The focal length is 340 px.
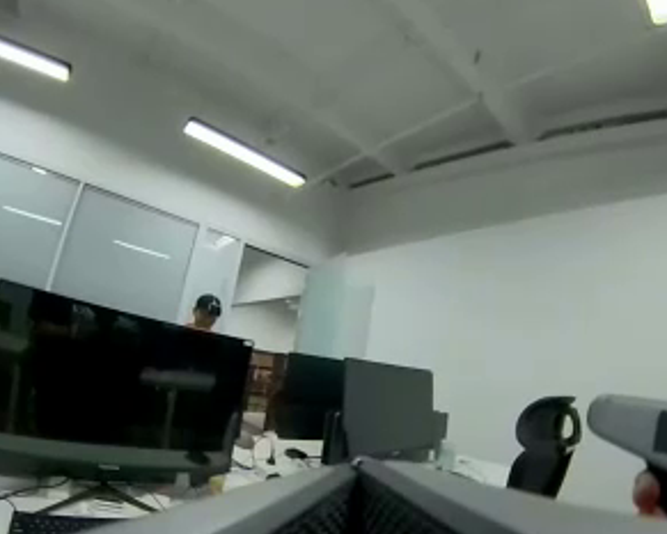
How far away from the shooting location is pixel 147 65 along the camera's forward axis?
290.5 cm

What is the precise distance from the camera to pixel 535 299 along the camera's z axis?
2.29 meters

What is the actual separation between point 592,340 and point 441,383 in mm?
1203

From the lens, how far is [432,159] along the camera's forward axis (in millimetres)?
3630

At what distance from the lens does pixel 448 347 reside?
2.70 meters

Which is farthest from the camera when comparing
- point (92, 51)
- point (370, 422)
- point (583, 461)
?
point (92, 51)

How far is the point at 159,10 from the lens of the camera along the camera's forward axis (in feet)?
7.06

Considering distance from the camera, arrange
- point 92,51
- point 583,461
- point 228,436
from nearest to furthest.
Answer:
1. point 228,436
2. point 583,461
3. point 92,51

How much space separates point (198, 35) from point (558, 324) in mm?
3388

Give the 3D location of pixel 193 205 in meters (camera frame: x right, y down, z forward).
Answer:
(-1.359, -0.617, 3.249)

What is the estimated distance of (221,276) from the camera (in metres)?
3.35

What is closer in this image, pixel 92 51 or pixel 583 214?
pixel 583 214

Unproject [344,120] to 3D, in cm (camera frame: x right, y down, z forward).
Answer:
(10.6, -143.6, 326.8)

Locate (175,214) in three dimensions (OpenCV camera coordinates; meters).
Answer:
(-1.488, -0.514, 3.114)

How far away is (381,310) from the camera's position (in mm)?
3379

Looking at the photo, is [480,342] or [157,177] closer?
[480,342]

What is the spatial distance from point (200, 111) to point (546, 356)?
150.36 inches

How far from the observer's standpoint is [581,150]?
237.8 cm

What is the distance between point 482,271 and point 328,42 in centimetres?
221.9

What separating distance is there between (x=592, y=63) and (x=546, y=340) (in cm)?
207.4

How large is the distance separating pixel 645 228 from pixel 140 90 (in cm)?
431.9

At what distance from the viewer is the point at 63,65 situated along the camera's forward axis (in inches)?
75.38

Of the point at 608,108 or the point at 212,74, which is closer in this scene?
the point at 608,108
